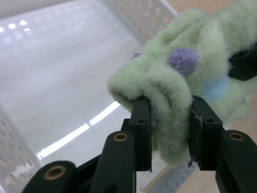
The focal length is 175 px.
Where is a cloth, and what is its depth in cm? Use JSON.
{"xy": [173, 80], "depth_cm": 8.4}
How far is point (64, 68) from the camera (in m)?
0.221
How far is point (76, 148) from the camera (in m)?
0.188
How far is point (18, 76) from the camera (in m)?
0.200
